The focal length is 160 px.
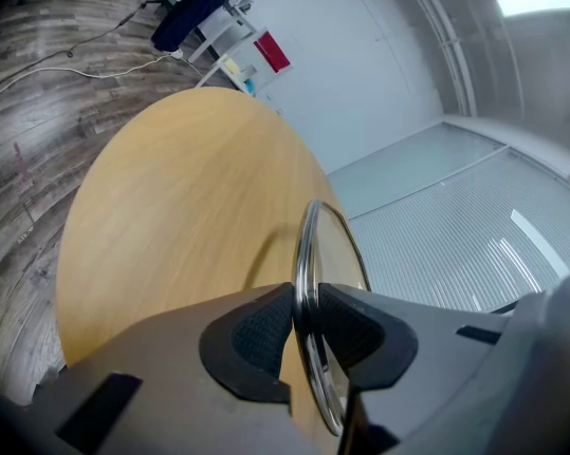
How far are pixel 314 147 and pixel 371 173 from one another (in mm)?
929

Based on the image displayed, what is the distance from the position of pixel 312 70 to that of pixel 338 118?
2.394 feet

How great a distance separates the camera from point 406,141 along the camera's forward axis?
60.52 inches

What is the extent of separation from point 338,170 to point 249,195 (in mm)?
2182

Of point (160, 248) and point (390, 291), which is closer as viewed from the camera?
point (160, 248)

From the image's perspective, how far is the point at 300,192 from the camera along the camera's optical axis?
345mm

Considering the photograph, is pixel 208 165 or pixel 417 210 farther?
pixel 417 210

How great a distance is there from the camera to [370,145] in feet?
6.114

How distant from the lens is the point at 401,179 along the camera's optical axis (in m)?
1.196

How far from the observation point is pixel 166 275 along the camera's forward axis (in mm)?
88

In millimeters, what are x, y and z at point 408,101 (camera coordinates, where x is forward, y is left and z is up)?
(1373, -1651, 1670)

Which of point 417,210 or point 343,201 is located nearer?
point 417,210

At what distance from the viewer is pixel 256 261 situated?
16.0cm

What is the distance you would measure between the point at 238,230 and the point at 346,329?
12.1 centimetres

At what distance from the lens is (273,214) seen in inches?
8.52

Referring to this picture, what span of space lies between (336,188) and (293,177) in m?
1.573

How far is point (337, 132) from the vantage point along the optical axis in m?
1.861

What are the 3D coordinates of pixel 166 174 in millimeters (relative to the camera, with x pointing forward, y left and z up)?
(103, 90, 37)

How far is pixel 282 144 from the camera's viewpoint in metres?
0.350

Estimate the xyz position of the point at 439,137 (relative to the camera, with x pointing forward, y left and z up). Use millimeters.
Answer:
(1186, -1801, 1013)

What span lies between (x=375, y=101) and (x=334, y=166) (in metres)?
1.081

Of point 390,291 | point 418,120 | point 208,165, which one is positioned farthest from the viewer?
point 418,120

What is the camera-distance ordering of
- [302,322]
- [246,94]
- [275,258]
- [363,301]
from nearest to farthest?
1. [363,301]
2. [302,322]
3. [275,258]
4. [246,94]
